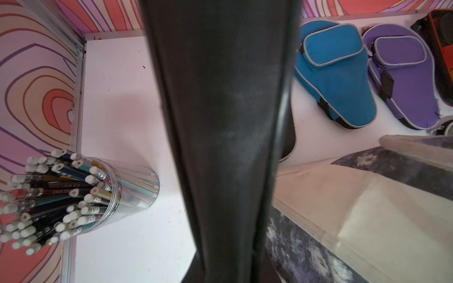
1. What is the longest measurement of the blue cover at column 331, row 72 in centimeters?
26.9cm
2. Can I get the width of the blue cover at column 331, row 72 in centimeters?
16.8cm
